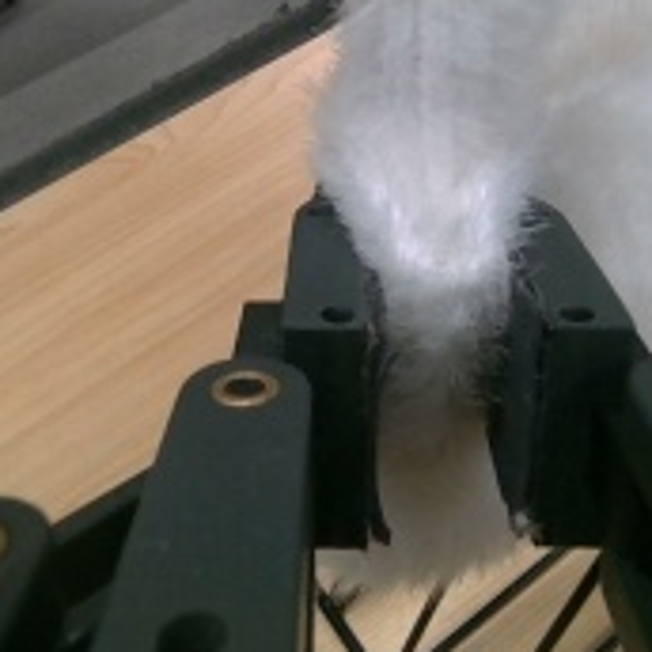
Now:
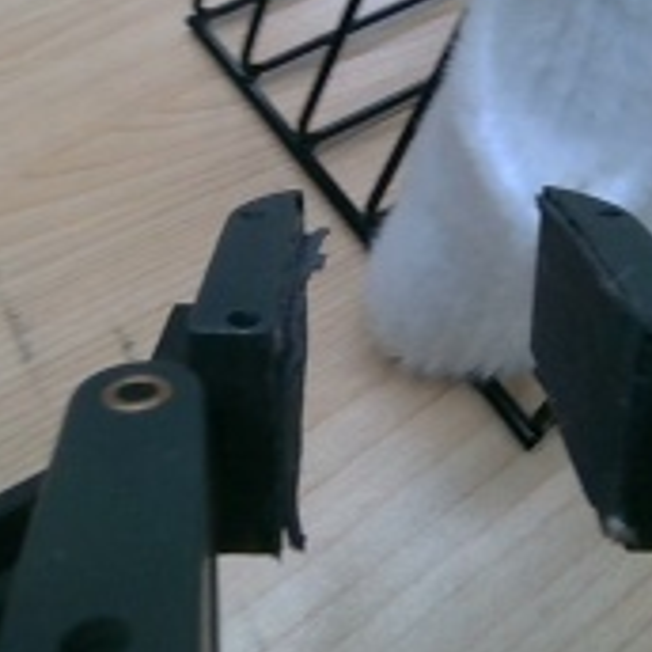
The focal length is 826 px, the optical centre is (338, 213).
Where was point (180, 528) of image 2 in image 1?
on the gripper
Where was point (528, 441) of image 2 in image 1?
out of view
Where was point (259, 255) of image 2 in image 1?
on the gripper
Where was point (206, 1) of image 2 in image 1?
hidden
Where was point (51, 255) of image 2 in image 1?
out of view
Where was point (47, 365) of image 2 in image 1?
out of view
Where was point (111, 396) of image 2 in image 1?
on the gripper
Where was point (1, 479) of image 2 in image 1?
out of view
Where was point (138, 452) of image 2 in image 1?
on the gripper
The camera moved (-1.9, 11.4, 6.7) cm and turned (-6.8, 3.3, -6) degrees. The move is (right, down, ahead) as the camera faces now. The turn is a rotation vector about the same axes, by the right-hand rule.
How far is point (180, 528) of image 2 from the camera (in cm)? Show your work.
Match in image 1: it moves with the camera, so can't triangulate
Estimated depth ≈ 5.8 cm
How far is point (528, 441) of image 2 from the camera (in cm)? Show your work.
Match in image 1: out of view, so can't triangulate
Estimated depth ≈ 17.1 cm
